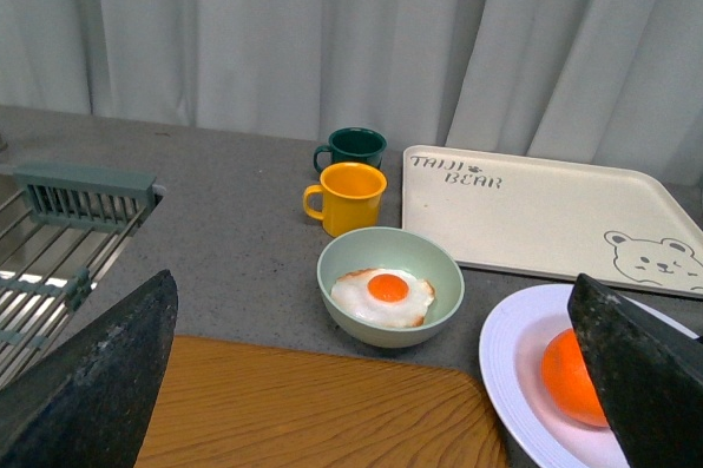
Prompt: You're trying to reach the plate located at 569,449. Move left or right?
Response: Right

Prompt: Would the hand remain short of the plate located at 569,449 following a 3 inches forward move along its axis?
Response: Yes

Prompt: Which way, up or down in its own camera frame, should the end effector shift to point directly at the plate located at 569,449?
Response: Down

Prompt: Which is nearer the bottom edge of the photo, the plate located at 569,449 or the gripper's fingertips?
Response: The plate located at 569,449

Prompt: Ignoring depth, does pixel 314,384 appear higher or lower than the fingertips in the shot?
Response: Lower

